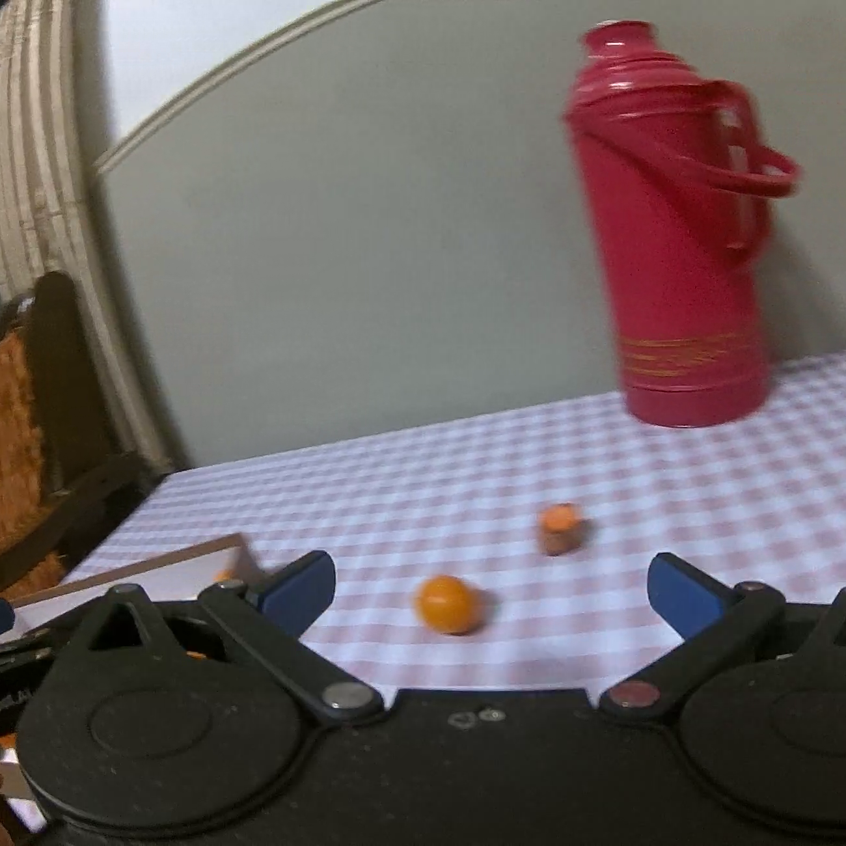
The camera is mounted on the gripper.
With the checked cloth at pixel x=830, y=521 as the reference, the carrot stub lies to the left in the picture.
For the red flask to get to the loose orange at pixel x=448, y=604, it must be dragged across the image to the left.
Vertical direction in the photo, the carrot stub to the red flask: up.
